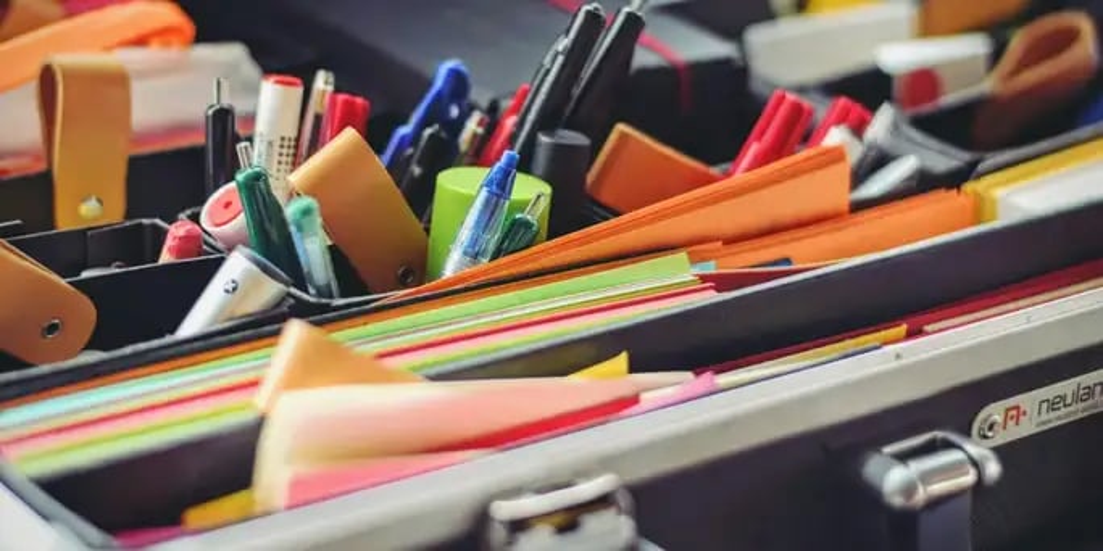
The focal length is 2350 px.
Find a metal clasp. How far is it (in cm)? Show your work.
Pixel: (928, 469)
Endpoints: (861, 477), (998, 459)
Apparent span = sqrt((998 - 861)^2 + (477 - 459)^2) = 138 px
Physical span: about 4.3 cm
Distance from the camera = focal length * physical span / apparent span = 2350 * 4.3 / 138 = 73.2 cm
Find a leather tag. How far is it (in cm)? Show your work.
Pixel: (86, 137)
Endpoints: (83, 55), (89, 224)
Apparent span = sqrt((89 - 83)^2 + (224 - 55)^2) = 169 px
Physical span: about 6.5 cm
Distance from the camera = focal length * physical span / apparent span = 2350 * 6.5 / 169 = 90.4 cm
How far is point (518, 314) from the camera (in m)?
0.787
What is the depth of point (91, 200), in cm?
90.4
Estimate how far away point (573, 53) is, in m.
0.871
